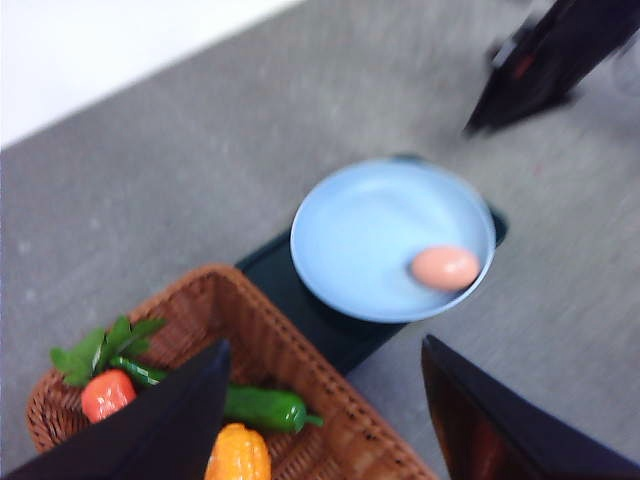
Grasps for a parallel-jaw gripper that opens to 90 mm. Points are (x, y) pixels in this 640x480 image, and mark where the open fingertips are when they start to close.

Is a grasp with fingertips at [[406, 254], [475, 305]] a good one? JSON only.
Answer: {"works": true}

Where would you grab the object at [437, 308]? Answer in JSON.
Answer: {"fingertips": [[410, 249], [489, 282]]}

